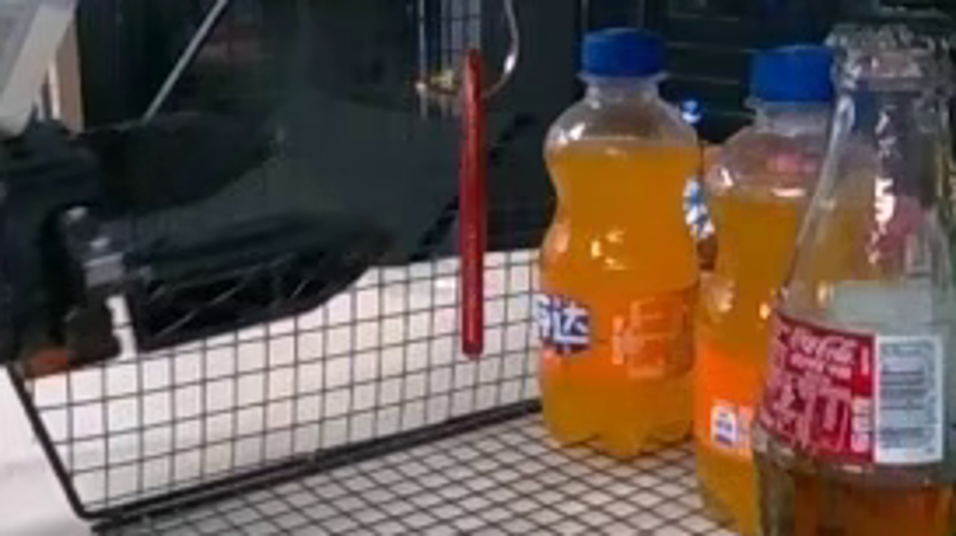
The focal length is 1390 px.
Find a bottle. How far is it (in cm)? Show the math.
Pixel: (614, 299)
Edge pixels: (608, 449), (629, 29)
Span in the image = √((629 − 608)² + (449 − 29)²) = 421 px
Physical span ≈ 15.8 cm
Distance from the camera = focal length × physical span / span in the image = 1390 × 15.8 / 421 = 52.2 cm
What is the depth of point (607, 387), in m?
0.52
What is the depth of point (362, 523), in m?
0.48
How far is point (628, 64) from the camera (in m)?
0.50
